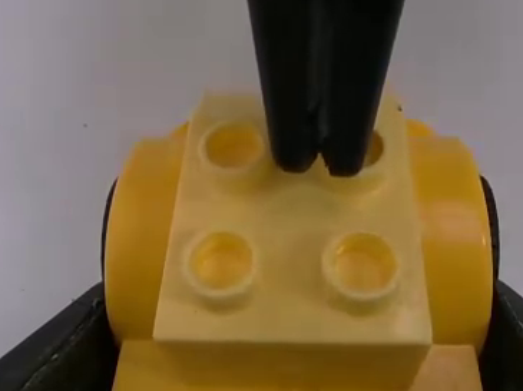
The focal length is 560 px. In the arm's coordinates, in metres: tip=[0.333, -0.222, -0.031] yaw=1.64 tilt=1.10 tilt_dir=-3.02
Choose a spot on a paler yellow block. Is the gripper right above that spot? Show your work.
Paler yellow block: pixel (293, 265)
Where the gripper would land: (293, 315)
Offset right in the image ≈ 0.003 m
Offset up in the image ≈ -0.005 m, ignoring height (the point only appears above the landing spot because of the viewpoint)
Image right, in the arm's axes = (cos(yaw), sin(yaw)) = (cos(1.64), sin(1.64)) = (-0.069, 0.998)
Image up, in the arm's axes = (-sin(yaw), cos(yaw)) = (-0.998, -0.069)
Move = offset right * image right + offset up * image up = 0.003 * (-0.069, 0.998) + (-0.005) * (-0.998, -0.069) = (0.005, 0.003) m
New position = tip + move = (0.333, -0.222) + (0.005, 0.003) = (0.338, -0.219) m
Length of the move = sqrt(0.005^2 + 0.003^2) = 0.006 m
Lined up (within 0.02 m)? 0.006 < 0.02, so yes
